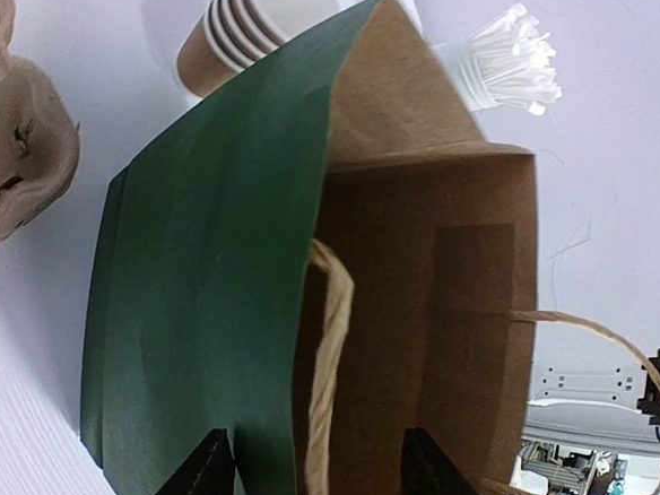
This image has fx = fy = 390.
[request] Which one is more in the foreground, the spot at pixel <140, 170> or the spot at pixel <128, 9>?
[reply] The spot at pixel <140, 170>.
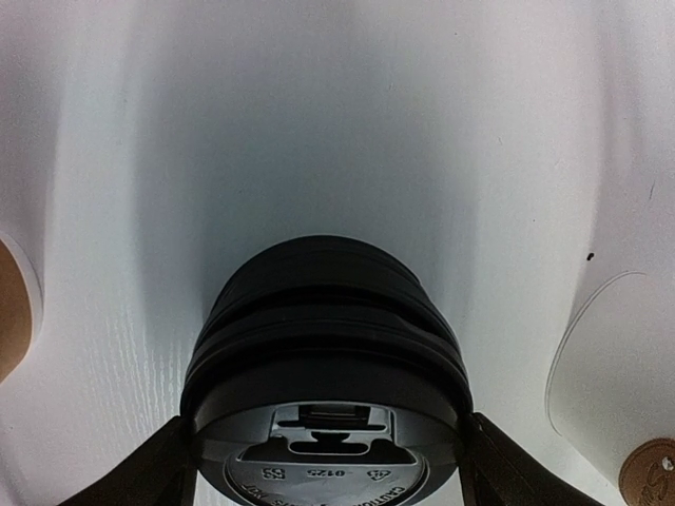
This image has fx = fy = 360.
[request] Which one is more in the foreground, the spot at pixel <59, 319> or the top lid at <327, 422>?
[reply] The top lid at <327, 422>.
